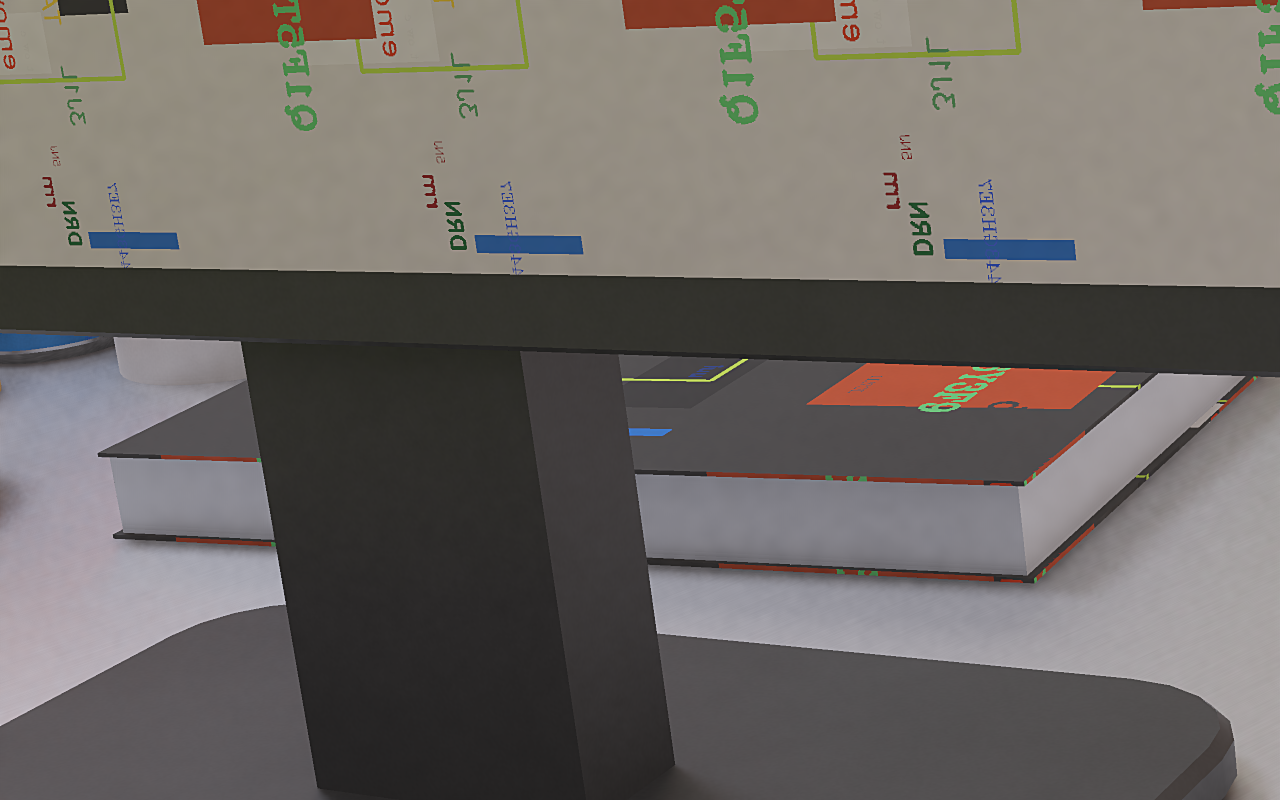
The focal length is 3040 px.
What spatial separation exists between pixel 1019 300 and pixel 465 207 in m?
0.088

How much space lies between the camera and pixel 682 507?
620 mm

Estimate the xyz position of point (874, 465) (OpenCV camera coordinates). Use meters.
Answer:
(0.046, 0.013, 0.601)

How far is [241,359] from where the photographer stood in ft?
2.711

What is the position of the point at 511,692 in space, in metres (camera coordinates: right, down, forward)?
(-0.020, 0.046, 0.474)

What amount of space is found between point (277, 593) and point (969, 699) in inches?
7.47

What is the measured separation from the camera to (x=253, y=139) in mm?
456

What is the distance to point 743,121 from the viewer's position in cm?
40.8

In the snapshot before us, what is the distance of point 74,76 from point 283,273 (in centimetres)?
4.7

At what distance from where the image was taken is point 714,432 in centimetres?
63.9

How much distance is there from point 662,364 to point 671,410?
0.041 metres

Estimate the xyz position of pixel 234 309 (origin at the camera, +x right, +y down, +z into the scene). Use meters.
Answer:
(-0.063, -0.014, 0.469)

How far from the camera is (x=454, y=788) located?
0.487 metres

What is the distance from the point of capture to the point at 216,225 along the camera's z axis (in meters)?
0.466

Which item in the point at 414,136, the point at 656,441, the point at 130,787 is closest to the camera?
the point at 414,136

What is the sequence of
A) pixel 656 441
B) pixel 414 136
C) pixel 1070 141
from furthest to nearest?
pixel 656 441, pixel 414 136, pixel 1070 141

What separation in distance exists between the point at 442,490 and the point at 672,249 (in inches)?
2.75

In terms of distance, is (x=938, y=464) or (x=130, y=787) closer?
(x=130, y=787)

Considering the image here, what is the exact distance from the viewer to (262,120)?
0.454 m

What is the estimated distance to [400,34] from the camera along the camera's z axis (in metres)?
0.435

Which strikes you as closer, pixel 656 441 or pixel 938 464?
pixel 938 464

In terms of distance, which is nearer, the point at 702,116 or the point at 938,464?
the point at 702,116

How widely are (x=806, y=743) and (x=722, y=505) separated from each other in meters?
0.126
